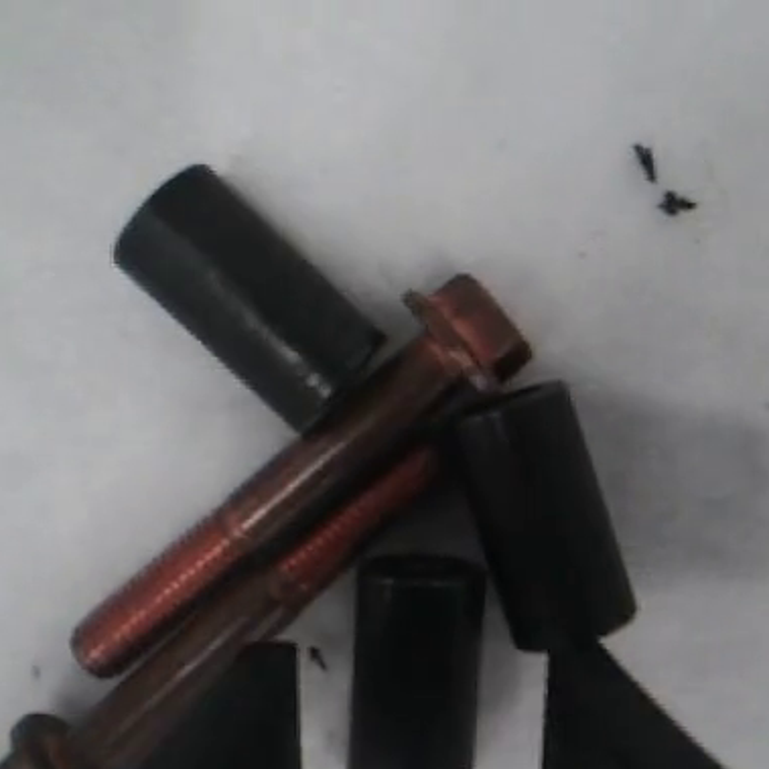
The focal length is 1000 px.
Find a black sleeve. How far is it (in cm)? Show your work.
Pixel: (416, 682)
Opposite edges: (352, 689), (478, 695)
Size in pixels = √((478 − 352)² + (695 − 689)²) = 126 px
True size ≈ 1.7 cm
Distance = focal length × true size ÷ size in pixels = 1000 × 1.7 ÷ 126 = 13.5 cm
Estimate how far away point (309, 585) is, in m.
0.136
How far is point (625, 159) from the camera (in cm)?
14.2
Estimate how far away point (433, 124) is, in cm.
14.0
